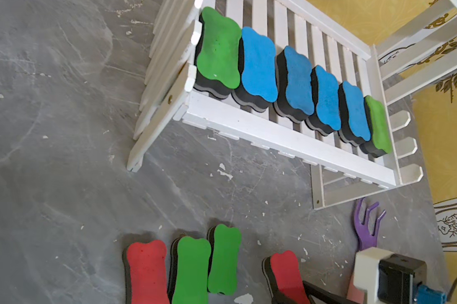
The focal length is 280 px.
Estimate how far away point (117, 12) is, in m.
0.361
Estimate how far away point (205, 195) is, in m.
0.355
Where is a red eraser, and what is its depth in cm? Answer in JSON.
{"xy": [146, 268], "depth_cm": 27.2}
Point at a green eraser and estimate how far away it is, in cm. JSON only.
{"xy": [224, 237], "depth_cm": 33.0}
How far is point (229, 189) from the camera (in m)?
0.378
